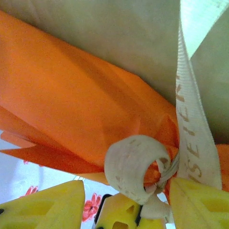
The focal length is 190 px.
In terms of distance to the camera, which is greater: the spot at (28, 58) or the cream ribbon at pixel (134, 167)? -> the spot at (28, 58)
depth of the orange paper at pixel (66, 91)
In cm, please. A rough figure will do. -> approximately 11 cm
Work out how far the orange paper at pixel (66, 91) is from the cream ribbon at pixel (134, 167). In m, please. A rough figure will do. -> approximately 0.06 m
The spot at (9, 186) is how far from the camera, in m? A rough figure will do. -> approximately 0.54 m
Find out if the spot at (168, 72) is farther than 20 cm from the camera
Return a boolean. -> false
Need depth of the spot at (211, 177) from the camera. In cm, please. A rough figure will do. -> approximately 8 cm
